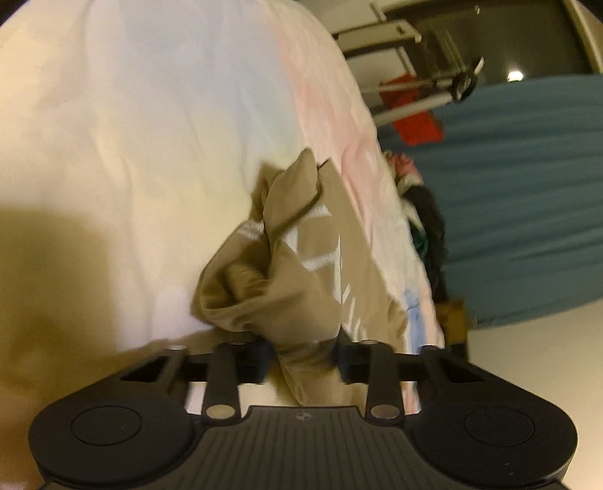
Relative to the camera, the pale bedsheet at (151,151) sits at a depth of 0.11 meters.
From where the picture was taken, the spot at pixel (389,62) is about 1.26 meters away.
The image puts the spot at pixel (417,167) at a depth of 1.51 meters.
The estimated distance from the pale bedsheet at (151,151) to the spot at pixel (528,164) is 1.89 meters.
The estimated depth of the spot at pixel (121,117) from the camera is 0.10 meters.
The spot at pixel (328,100) appears at a camera distance of 0.36 meters.
